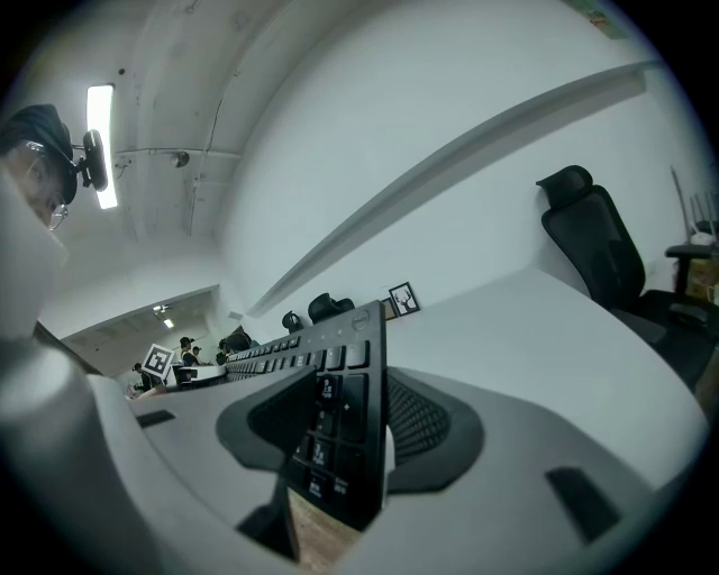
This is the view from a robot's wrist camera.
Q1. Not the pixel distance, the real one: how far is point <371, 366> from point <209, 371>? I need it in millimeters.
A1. approximately 378 millimeters

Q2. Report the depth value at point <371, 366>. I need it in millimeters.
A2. approximately 101 millimeters

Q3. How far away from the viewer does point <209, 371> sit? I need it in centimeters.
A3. approximately 26.6 centimeters

